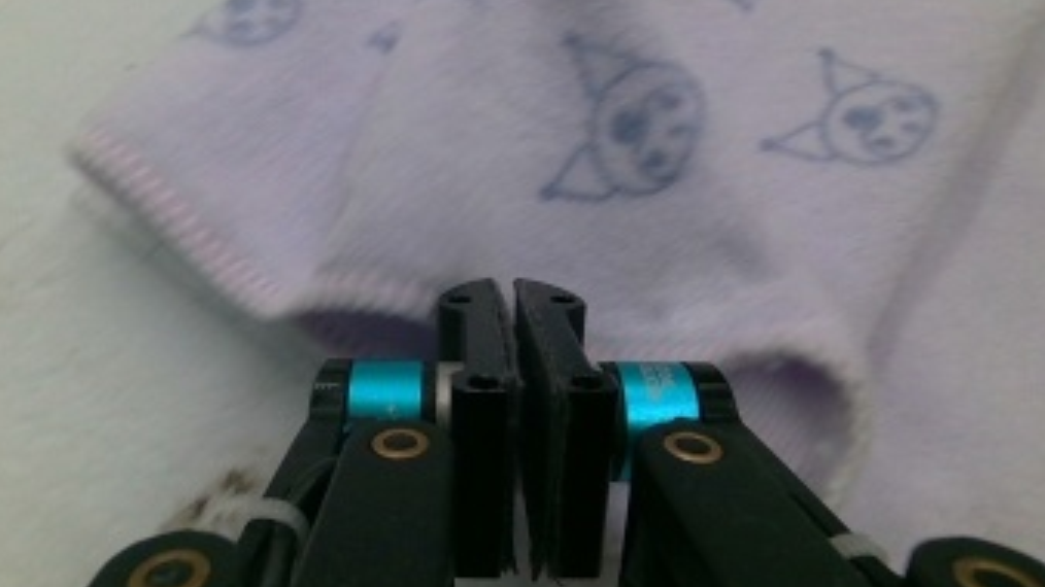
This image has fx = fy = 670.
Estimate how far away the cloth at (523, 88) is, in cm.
13.6
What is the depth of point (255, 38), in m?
0.132
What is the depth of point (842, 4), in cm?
15.8
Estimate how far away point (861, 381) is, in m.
0.097
